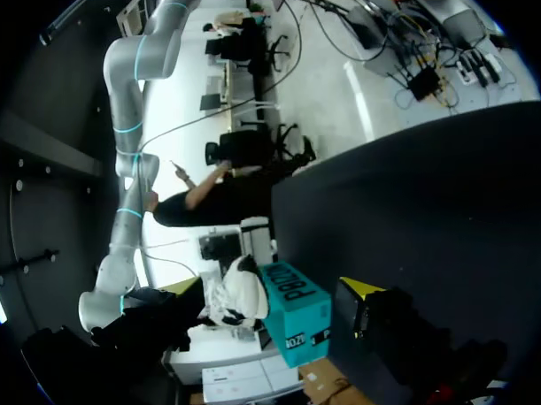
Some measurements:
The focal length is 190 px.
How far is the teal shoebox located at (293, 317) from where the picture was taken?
0.45 m
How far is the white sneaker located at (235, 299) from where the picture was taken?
0.31 m
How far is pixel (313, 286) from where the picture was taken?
0.57 m
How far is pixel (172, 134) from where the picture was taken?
2.88 m
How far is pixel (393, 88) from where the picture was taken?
0.78 m
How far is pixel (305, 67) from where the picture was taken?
1.76 m
